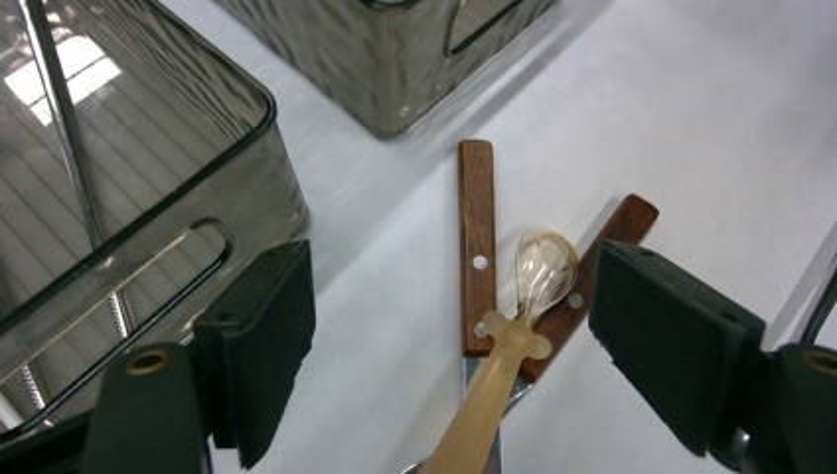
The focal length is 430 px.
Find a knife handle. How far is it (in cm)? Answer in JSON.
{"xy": [478, 255], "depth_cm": 17.7}
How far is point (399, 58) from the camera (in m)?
0.156
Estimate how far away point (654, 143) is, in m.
0.215
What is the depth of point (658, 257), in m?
0.086
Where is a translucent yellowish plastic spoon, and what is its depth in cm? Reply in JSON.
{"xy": [547, 259], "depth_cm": 18.0}
